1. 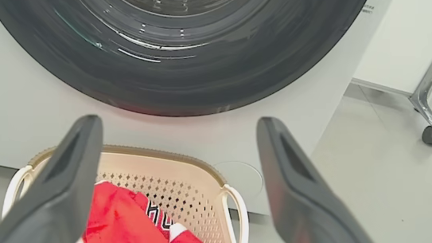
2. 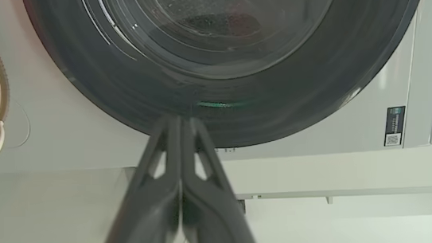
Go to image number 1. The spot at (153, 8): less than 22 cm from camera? Nope
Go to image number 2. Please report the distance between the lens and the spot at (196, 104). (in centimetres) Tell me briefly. It's 48.6 cm away.
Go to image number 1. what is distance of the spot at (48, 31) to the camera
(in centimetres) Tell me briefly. The camera is 40.4 cm from the spot at (48, 31).
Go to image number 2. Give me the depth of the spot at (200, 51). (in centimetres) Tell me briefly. Approximately 48.3 cm.
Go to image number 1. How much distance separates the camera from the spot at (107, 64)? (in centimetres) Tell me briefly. Roughly 43.9 cm from the viewpoint.
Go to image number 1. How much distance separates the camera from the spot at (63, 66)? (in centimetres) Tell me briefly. Its depth is about 42.9 cm.
